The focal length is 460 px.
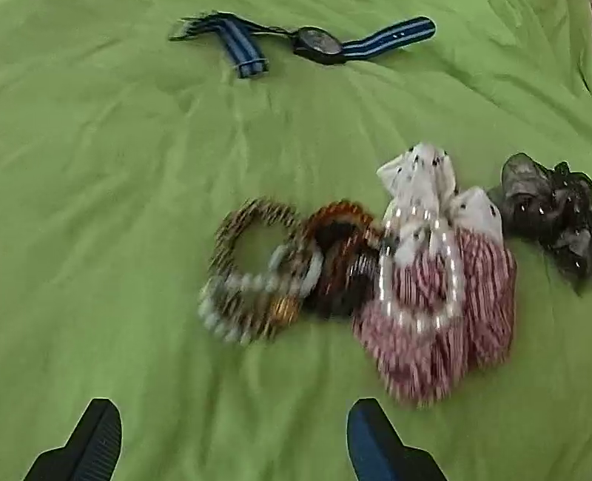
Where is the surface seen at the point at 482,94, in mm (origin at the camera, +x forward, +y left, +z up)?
(385, -176, 138)

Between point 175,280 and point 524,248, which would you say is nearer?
point 175,280

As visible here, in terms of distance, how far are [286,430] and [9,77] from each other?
24.9cm

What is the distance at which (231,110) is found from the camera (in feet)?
0.869

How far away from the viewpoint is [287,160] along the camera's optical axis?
0.258 m

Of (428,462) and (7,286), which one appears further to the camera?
(7,286)

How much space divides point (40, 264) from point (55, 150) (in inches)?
2.66

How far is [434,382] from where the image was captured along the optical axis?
19.3 cm

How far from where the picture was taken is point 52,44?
0.248m

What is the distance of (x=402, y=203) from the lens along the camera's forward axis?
248mm

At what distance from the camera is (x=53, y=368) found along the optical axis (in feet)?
0.496

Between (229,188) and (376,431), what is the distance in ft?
0.526

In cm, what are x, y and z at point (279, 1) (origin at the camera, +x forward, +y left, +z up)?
(35.6, 0.8, 20.7)

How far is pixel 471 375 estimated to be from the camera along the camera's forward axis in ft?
0.726

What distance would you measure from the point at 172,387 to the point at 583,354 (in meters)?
0.263

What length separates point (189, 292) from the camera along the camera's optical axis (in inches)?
7.49

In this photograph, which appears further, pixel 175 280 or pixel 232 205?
pixel 232 205

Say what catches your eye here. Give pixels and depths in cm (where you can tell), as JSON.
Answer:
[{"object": "green sheet", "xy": [16, 164], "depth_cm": 19.4}, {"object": "red-checked scrunchie", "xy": [427, 365], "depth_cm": 19.1}, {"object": "blue-strapped watch", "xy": [313, 40], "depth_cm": 34.5}, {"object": "pearl strand", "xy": [416, 268]}, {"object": "black mesh scrunchie", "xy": [553, 217]}, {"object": "white dotted scrunchie", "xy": [425, 180], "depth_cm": 24.1}]
